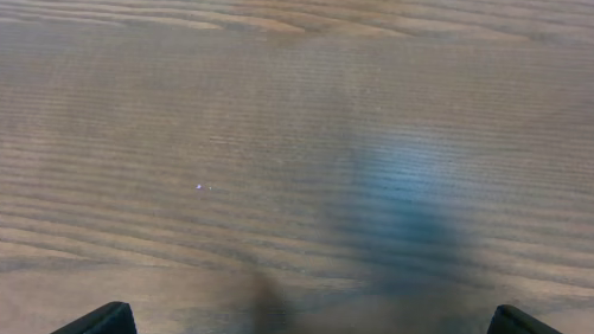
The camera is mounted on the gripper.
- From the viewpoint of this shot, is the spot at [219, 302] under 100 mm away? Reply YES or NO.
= NO
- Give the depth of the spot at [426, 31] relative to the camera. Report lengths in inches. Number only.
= 11.0
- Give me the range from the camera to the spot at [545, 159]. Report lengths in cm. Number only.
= 21.6
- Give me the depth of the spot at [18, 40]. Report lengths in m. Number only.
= 0.293
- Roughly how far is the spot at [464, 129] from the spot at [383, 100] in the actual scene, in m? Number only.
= 0.052
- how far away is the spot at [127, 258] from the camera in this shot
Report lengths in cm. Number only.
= 19.7
